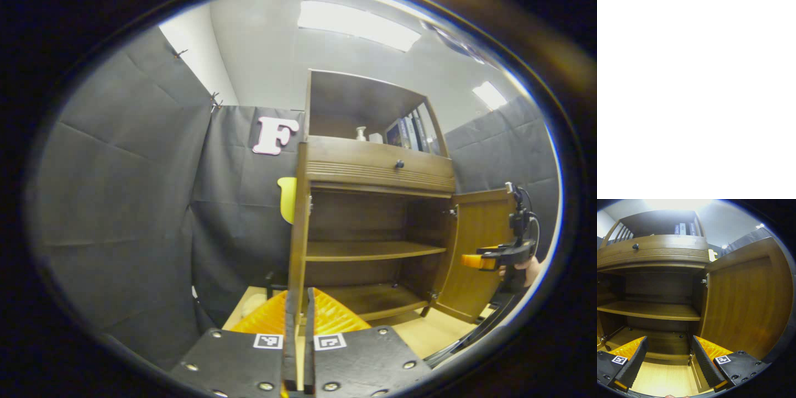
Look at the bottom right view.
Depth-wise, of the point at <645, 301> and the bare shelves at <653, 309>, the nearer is the bare shelves at <653, 309>.
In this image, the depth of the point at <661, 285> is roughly 60.4 centimetres.
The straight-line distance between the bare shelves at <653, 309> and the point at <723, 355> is 38.4 centimetres.
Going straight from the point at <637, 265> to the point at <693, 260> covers 20.8 centimetres.
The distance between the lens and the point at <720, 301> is 22.2 centimetres.
